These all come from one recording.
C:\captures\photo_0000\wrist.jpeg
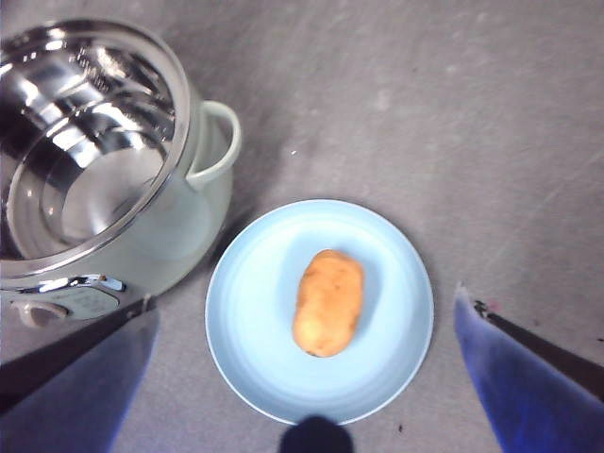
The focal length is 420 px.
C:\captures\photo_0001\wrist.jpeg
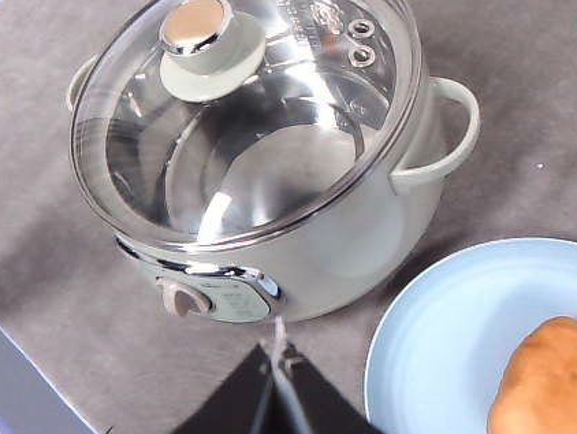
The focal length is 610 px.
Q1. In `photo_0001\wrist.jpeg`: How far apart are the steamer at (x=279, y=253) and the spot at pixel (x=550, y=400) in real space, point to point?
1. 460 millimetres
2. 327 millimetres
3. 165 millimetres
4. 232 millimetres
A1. 3

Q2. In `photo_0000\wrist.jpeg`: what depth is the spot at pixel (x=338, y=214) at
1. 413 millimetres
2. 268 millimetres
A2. 1

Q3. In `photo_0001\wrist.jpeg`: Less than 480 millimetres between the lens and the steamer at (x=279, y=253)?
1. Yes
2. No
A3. 1

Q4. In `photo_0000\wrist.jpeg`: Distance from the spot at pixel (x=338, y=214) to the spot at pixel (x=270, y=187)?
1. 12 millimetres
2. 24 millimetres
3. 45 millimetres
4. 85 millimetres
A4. 4

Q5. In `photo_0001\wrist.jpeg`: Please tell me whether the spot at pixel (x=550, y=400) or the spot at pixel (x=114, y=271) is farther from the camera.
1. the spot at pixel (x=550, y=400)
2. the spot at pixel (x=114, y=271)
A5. 2

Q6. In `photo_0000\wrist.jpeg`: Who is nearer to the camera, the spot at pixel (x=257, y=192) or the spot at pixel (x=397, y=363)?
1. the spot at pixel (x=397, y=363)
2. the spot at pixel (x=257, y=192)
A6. 1

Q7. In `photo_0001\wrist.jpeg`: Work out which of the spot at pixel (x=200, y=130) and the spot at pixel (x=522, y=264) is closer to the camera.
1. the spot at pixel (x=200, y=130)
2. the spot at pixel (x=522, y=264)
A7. 2

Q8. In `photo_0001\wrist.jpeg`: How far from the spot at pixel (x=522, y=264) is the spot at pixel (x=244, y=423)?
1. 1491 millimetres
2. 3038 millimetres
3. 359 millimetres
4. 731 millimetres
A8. 3

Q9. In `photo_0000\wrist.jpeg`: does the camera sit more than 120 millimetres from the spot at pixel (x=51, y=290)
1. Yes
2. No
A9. 1

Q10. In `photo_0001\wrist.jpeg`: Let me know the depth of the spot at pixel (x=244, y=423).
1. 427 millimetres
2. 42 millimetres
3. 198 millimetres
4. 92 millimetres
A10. 4

